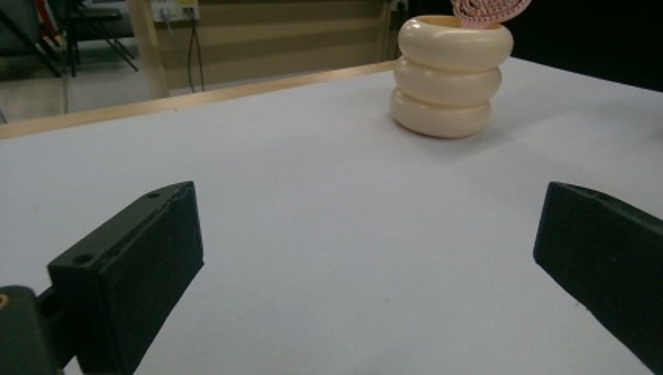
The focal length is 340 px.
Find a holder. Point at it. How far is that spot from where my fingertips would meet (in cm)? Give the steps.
Where the fingertips would meet: pixel (361, 193), depth ≈ 11.2 cm
Holder: pixel (449, 75), depth ≈ 30.1 cm
Ahead = object depth - fingertip depth = 30.1 - 11.2 = 18.9 cm
Right of the fingertips ≈ 9.5 cm
Down from the fingertips ≈ -10.2 cm
Total distance = sqrt(ahead^2 + right^2 + down^2) = sqrt(18.9^2 + 9.5^2 + (-10.2)^2) = 23.5 cm
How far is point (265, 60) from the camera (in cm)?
154.7
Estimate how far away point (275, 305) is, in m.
0.170
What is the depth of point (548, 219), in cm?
8.9
